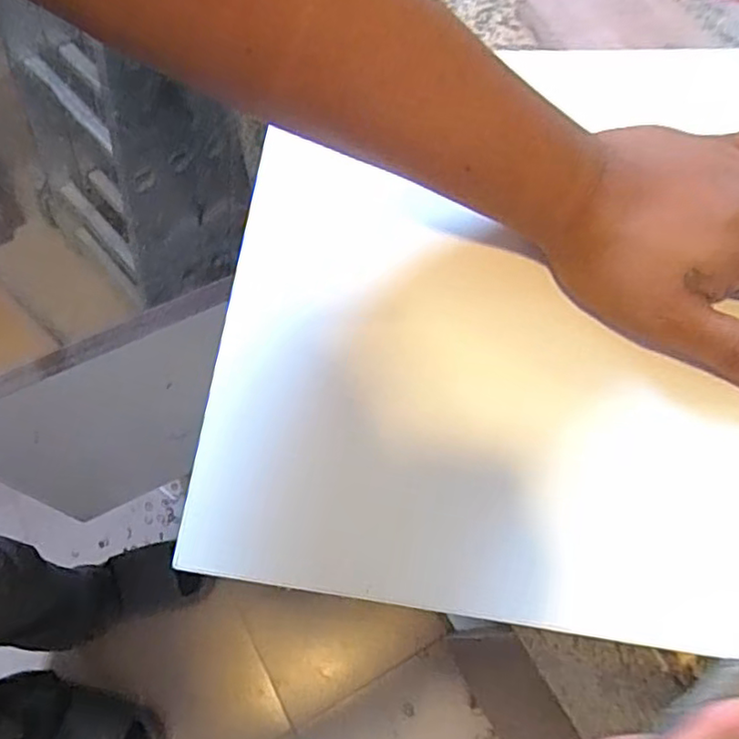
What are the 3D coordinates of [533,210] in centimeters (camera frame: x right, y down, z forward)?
(6.8, -6.7, 26.8)

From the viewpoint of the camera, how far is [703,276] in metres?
0.270

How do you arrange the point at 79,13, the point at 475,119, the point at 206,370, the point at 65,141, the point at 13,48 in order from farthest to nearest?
the point at 65,141 > the point at 13,48 > the point at 206,370 > the point at 475,119 > the point at 79,13

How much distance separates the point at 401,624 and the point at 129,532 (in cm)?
52.5

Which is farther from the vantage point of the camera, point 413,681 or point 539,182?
point 413,681

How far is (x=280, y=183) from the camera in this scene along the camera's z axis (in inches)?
11.49

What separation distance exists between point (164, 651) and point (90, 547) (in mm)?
240

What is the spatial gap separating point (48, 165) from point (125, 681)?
1008mm

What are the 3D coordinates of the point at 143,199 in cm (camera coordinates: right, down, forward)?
(-39.5, -29.6, 105.8)

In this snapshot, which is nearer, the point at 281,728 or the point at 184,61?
the point at 184,61

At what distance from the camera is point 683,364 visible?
291mm

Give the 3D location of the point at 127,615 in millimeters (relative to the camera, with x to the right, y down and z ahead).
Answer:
(-410, 414, 1023)

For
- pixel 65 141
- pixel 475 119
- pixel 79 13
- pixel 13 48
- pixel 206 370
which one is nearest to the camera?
pixel 79 13

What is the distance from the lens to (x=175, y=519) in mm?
1151

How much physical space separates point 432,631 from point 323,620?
19.3 cm

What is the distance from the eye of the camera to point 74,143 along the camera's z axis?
1.205 m

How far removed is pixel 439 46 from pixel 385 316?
121 millimetres

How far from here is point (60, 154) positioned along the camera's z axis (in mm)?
1238

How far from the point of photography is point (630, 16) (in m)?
0.408

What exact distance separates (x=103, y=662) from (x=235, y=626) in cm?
22.5

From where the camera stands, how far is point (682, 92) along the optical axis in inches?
15.13

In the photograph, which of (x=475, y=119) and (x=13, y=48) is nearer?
(x=475, y=119)

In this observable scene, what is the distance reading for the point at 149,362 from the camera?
73.8 cm
